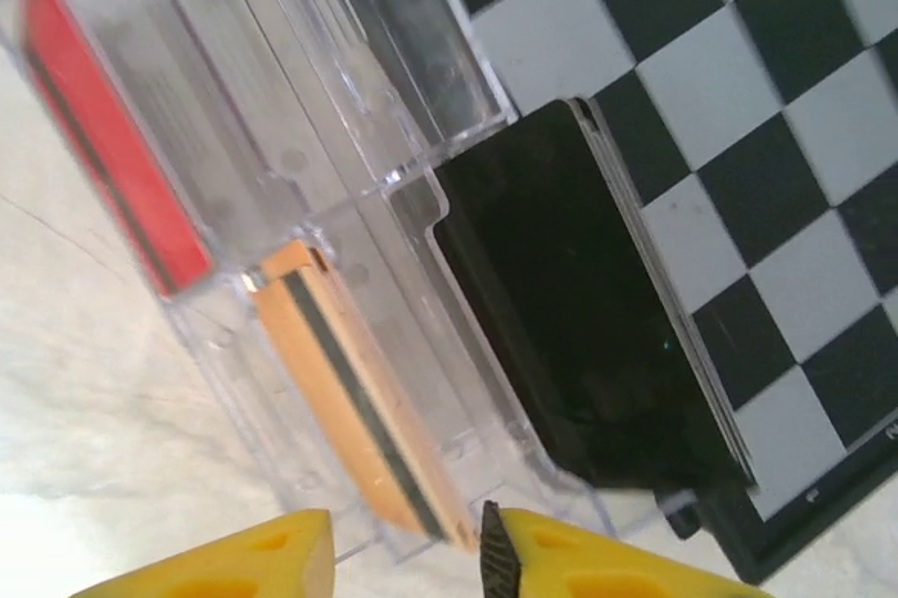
If objects were handed over in order from the top of the image to the bottom, which of the orange-tan credit card at column 355, row 404 or the red credit card at column 110, row 159 would be handed over last?
Answer: The orange-tan credit card
Moving a pointer rightward across the image, is the orange-tan credit card at column 355, row 404 reached after the red credit card at column 110, row 159?
Answer: Yes
From this camera angle, which side of the orange-tan credit card at column 355, row 404 should you search to find the red credit card at column 110, row 159: left or right?
Answer: Left
